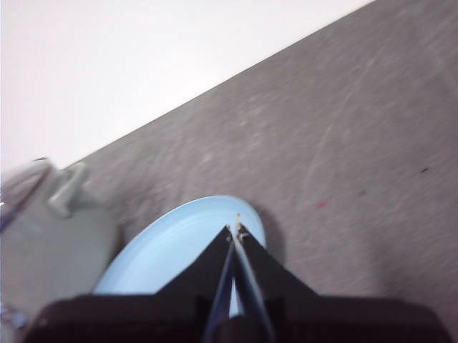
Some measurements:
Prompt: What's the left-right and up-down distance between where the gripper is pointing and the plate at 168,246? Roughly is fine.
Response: left by 75mm, down by 141mm

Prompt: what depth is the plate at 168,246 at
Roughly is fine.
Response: 367mm

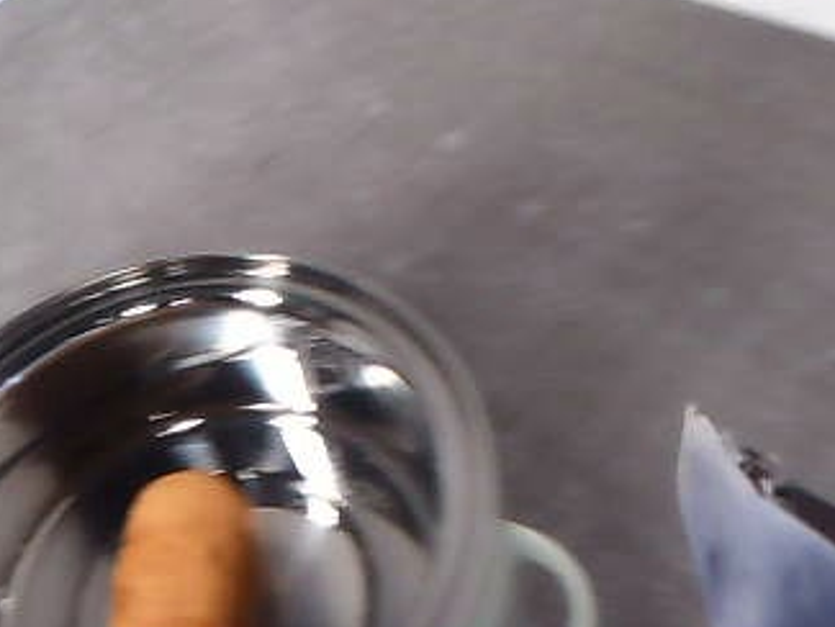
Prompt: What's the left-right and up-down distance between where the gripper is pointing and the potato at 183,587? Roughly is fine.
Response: left by 39mm, down by 202mm

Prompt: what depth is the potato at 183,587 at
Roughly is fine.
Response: 430mm

